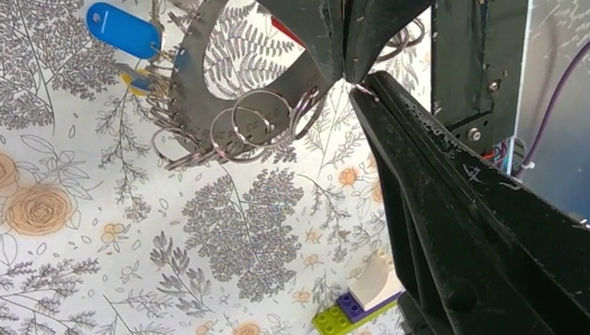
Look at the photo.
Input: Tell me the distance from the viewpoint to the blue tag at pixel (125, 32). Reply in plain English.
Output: The range from the camera to the blue tag at pixel (125, 32) is 292 millimetres.
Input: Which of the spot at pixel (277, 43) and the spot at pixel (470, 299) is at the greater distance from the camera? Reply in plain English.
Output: For the spot at pixel (277, 43) versus the spot at pixel (470, 299), the deeper object is the spot at pixel (277, 43).
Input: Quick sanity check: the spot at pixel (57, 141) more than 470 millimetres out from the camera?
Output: no
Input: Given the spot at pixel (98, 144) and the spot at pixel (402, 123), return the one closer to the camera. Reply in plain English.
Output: When the spot at pixel (98, 144) and the spot at pixel (402, 123) are compared by distance to the camera, the closer is the spot at pixel (402, 123).
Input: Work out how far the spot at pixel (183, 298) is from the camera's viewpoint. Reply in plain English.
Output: The estimated depth of the spot at pixel (183, 298) from the camera is 435 millimetres.
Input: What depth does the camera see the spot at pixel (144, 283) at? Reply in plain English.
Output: The estimated depth of the spot at pixel (144, 283) from the camera is 408 millimetres.
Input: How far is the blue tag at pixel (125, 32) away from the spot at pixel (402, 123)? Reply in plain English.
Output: The direct distance between the blue tag at pixel (125, 32) and the spot at pixel (402, 123) works out to 205 millimetres.
